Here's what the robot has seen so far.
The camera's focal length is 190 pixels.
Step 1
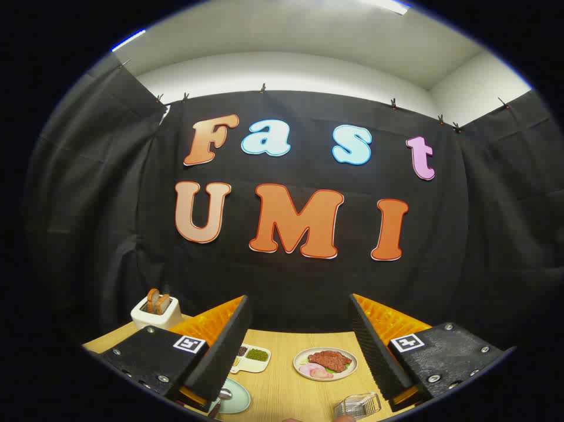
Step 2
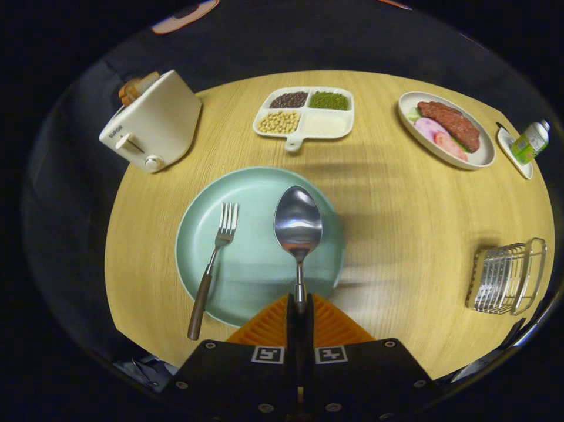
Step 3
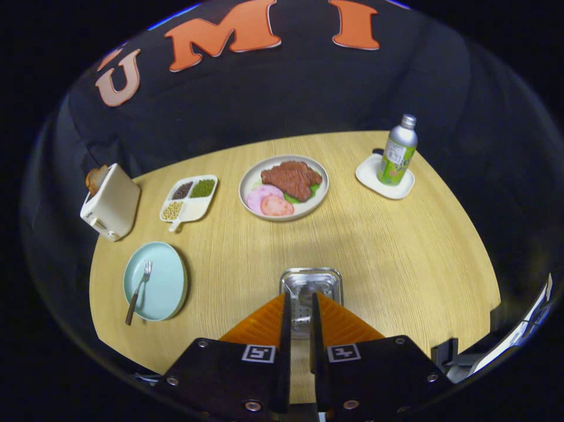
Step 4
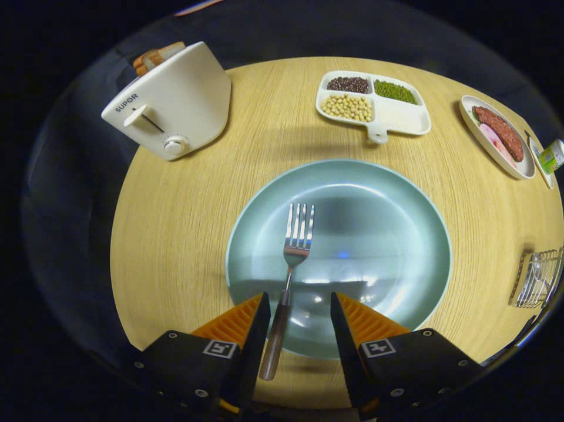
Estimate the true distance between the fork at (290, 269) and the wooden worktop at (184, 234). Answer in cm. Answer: roughly 15.3 cm
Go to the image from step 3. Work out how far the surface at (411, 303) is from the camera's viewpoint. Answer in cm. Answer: 23.0 cm, roughly.
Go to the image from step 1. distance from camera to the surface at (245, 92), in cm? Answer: It's about 92.6 cm away.
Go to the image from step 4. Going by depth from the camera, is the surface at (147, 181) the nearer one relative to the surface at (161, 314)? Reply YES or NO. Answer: NO.
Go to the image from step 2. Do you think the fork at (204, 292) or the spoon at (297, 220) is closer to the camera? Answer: The spoon, I think.
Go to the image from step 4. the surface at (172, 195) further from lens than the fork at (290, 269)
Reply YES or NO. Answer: YES.
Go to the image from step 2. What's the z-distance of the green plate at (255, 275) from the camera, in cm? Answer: Close to 21.7 cm.
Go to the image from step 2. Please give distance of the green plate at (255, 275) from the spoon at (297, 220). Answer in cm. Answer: It's about 11.0 cm.
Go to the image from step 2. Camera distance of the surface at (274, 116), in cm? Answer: About 30.0 cm.
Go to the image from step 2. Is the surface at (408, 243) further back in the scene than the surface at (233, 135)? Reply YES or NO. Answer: NO.
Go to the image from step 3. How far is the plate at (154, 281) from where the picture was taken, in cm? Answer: The plate at (154, 281) sits about 33.5 cm away.
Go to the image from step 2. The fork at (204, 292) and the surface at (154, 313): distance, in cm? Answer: That's roughly 19.2 cm.
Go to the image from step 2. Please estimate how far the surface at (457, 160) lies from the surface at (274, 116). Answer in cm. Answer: 30.9 cm
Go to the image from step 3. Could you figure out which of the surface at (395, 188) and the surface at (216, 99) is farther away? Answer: The farther one is the surface at (216, 99).
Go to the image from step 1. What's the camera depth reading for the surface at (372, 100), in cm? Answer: Depth: 92.6 cm.
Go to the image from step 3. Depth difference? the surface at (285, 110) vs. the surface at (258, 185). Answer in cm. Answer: The gap is 10.6 cm.
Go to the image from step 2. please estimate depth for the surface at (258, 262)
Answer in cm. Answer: I'd estimate 22.2 cm.
